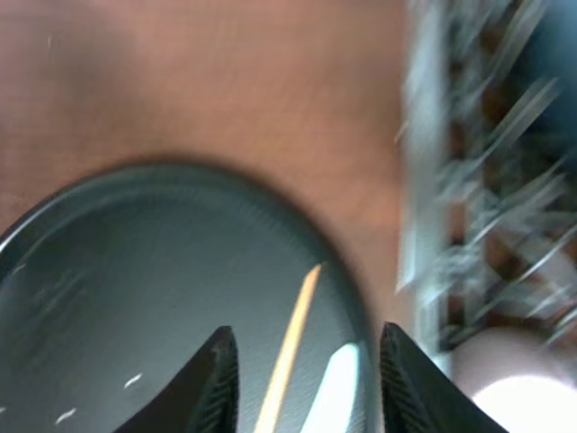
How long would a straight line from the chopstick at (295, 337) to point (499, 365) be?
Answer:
14.4 centimeters
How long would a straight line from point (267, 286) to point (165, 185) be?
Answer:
12.3 centimeters
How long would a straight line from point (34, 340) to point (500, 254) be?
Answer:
37.7 centimeters
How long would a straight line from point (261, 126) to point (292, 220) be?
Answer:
8.7 centimeters
